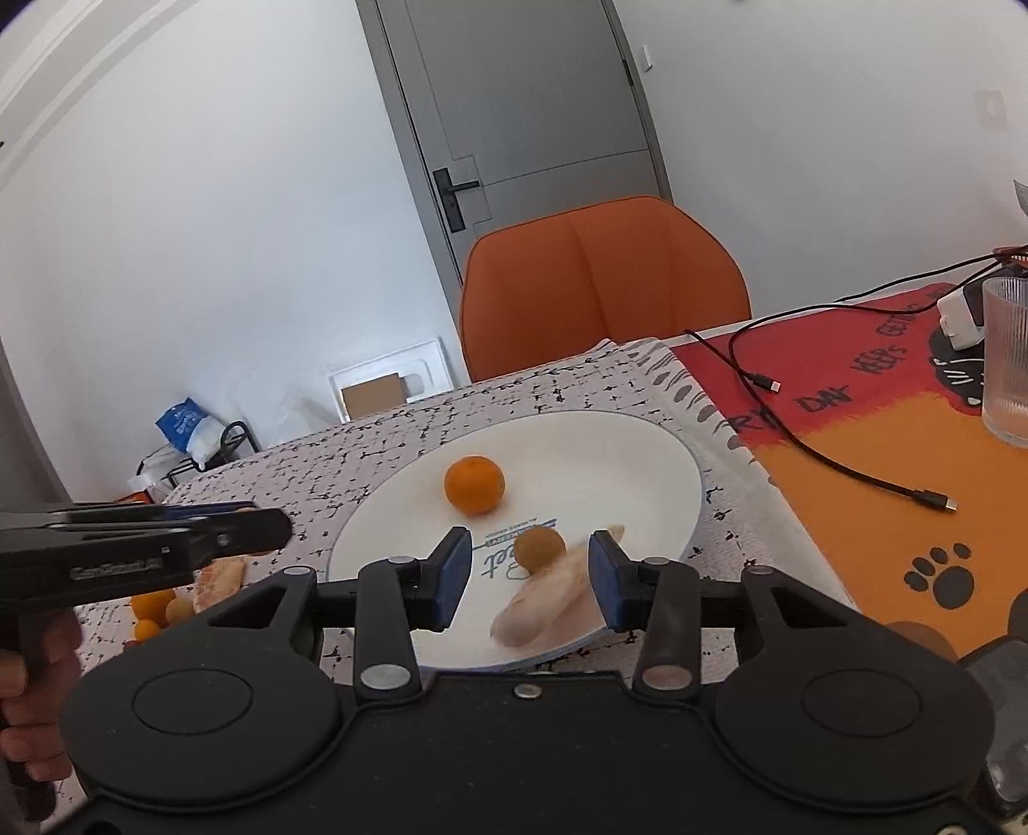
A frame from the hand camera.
Operator: Is the small orange fruit located at 473,485 less broad than 7 cm?
Robot: Yes
Operator: Given the location of the small orange fruit located at 473,485, what camera-frame translation (left/right, up/down, forward/back) would bring the white plate located at 576,471 to it?
Robot: Left: 6.5 cm, down: 0.8 cm, back: 1.0 cm
